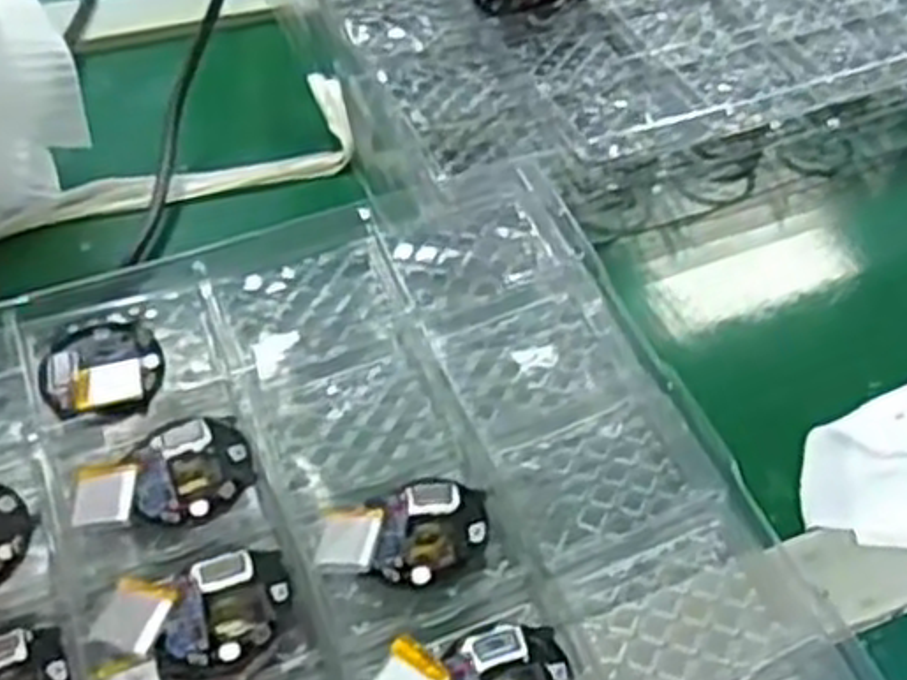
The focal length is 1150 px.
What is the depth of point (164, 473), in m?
0.396
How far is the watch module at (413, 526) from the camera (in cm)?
38.9
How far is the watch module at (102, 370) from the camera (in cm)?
42.6
